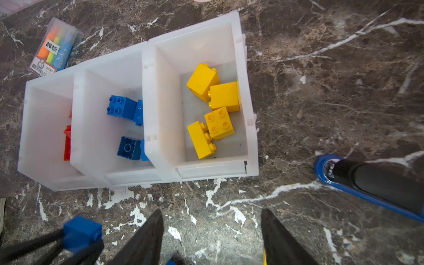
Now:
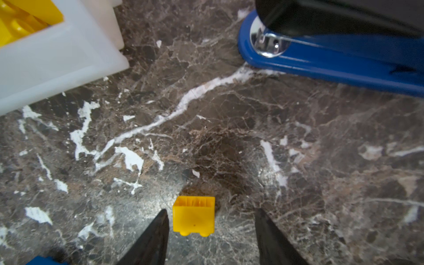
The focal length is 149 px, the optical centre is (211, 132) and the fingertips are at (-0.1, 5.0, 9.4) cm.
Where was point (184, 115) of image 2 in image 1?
[276, 199]
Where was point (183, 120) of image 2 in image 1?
[274, 202]
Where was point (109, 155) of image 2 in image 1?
[225, 209]
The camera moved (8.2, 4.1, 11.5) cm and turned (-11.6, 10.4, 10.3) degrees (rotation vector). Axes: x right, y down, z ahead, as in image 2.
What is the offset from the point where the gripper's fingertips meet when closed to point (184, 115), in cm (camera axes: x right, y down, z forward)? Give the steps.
In image 1: (276, 199)
Lens distortion: small
Corrected for the turn = (276, 199) rotated by (11.6, -10.4, -10.3) degrees = (250, 154)
Shift in x = 250 - 184 = 66 px
Pixels from centre = 250 - 211 = 39 px
Depth = (focal length · move right - pixels from centre · move ahead) / shift = (149 · 8.2 - 39 · 11.5) / 66 = (1221.8 - 448.5) / 66 = 773.3 / 66 = 11.7 cm
Right of the camera = (x - centre x) · depth / focal length = (184 - 211) · 11.7 / 149 = -2.1 cm
Down from the camera = (y - centre y) · depth / focal length = (115 - 132) · 11.7 / 149 = -1.3 cm
Offset = (right, down, depth) - fingertips = (-2.1, -1.3, 11.7) - (-0.1, 5.0, 9.4) = (-2.0, -6.3, 2.3) cm
Between the fingers? no
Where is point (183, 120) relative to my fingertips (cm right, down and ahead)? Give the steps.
In image 1: (274, 202)
Lens distortion: small
Corrected for the turn = (274, 202) rotated by (11.6, -10.4, -10.3) degrees = (249, 157)
Shift in x = 249 - 183 = 66 px
Pixels from centre = 249 - 211 = 38 px
Depth = (focal length · move right - pixels from centre · move ahead) / shift = (149 · 8.2 - 38 · 11.5) / 66 = (1221.8 - 437) / 66 = 784.8 / 66 = 11.9 cm
Right of the camera = (x - centre x) · depth / focal length = (183 - 211) · 11.9 / 149 = -2.2 cm
Down from the camera = (y - centre y) · depth / focal length = (120 - 132) · 11.9 / 149 = -1.0 cm
Offset = (right, down, depth) - fingertips = (-2.2, -1.0, 11.9) - (-0.1, 5.0, 9.4) = (-2.1, -6.0, 2.5) cm
Between the fingers? no
